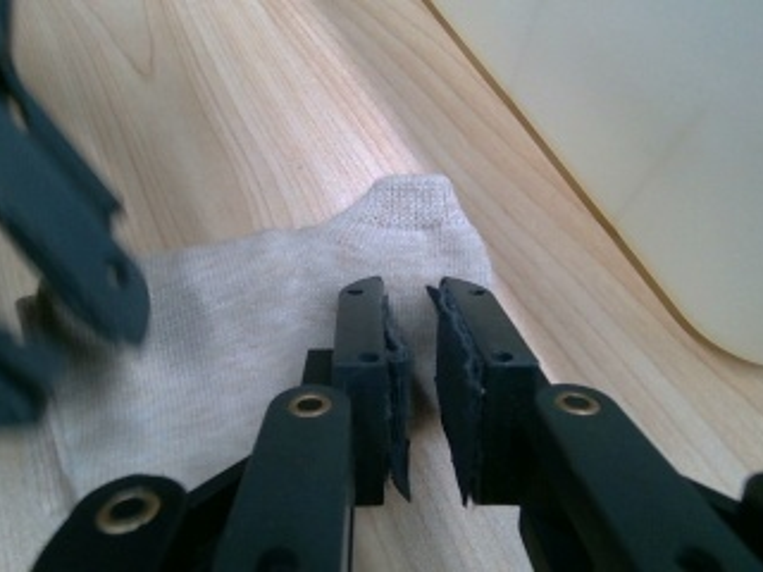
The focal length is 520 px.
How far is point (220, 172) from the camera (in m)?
0.150
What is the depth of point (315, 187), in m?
0.151
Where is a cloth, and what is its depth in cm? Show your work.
Position in the image: (160, 403)
Edge pixels: (51, 415), (486, 260)
Size in pixels = √((486 - 51)² + (415 - 260)²) = 462 px
Actual size ≈ 9.6 cm
Distance from the camera = focal length · actual size / size in pixels = 520 · 9.6 / 462 = 10.8 cm
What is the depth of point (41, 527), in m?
0.100
